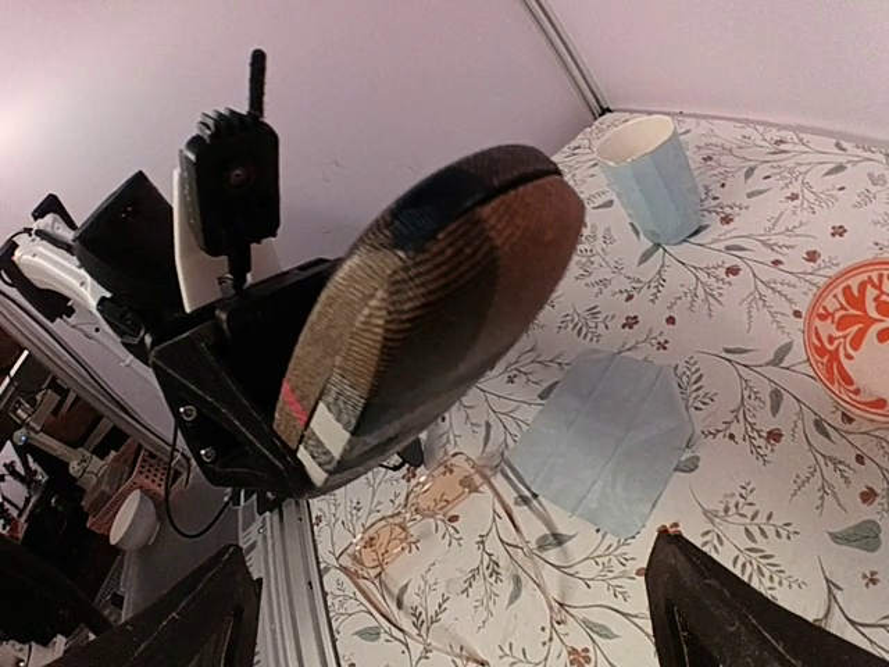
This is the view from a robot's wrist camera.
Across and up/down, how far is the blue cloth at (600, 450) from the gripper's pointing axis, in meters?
0.114 m right; 0.136 m down.
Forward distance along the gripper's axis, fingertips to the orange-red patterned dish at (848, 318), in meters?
Roughly 0.149 m.
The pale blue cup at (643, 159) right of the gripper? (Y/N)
Y.
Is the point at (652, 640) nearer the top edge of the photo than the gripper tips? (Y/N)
N.
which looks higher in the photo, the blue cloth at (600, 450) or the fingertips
The blue cloth at (600, 450).
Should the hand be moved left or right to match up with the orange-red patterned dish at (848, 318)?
Right.
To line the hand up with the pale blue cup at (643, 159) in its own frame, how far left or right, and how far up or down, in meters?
0.165 m right; 0.066 m up.
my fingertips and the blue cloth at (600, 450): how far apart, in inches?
Roughly 10.6 in.
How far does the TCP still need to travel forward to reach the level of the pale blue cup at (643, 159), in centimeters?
Roughly 32.0 cm.
